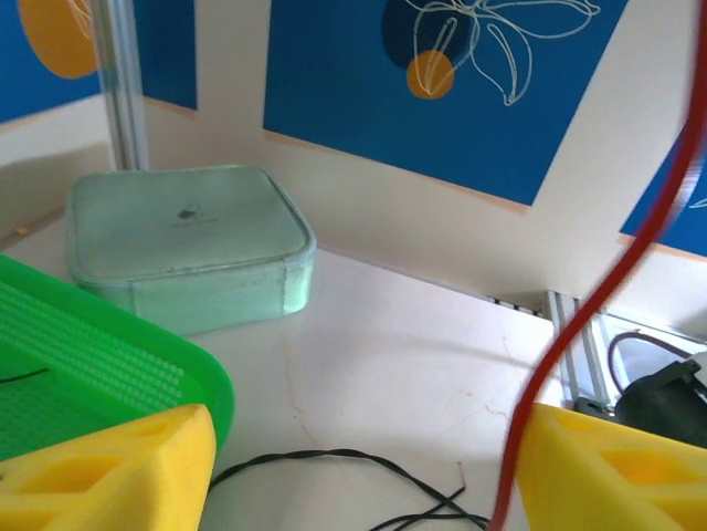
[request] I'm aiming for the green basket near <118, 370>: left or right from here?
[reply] Left.
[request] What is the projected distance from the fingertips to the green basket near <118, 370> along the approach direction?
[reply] About 22.5 centimeters.
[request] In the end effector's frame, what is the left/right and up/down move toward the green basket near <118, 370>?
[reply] 20.6 centimeters left, 17.1 centimeters down.
